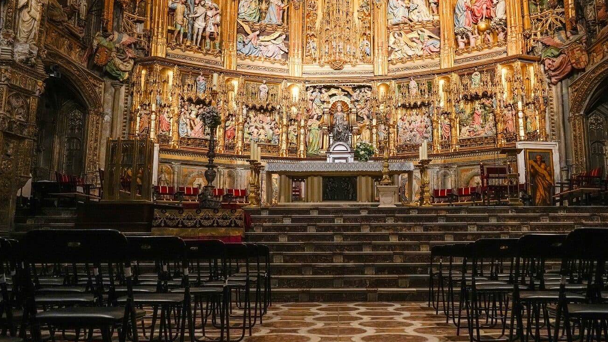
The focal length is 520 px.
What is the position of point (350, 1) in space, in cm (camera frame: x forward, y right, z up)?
(1880, 170, 620)

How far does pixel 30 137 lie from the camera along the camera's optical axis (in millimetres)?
11712

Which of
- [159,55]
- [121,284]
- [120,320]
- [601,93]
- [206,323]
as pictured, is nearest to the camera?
[120,320]

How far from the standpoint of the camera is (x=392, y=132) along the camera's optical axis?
17.5m

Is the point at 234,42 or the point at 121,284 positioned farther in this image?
the point at 234,42

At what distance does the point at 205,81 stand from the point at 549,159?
35.2 feet

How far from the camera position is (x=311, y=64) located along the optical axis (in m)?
18.5

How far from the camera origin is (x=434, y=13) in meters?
18.0

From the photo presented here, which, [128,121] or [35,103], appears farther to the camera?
[128,121]

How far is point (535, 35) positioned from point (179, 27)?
37.3ft

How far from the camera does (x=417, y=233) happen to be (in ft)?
31.7

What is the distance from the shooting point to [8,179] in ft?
36.3

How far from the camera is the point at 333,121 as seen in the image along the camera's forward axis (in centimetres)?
1790

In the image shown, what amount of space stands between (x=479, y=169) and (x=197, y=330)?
39.3 feet

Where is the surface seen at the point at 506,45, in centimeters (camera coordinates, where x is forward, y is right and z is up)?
(1615, 646, 402)

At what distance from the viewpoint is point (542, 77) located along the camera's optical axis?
15263mm

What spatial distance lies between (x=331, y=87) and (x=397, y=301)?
11623 millimetres

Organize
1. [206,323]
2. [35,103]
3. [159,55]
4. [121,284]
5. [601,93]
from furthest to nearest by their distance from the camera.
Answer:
[159,55], [601,93], [35,103], [206,323], [121,284]

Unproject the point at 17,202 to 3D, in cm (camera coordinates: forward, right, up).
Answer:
(1276, -667, -72)

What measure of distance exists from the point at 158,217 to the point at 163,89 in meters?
8.78

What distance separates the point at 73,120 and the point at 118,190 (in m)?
5.87

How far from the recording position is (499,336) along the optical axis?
15.2 feet

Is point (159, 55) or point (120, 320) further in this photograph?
point (159, 55)
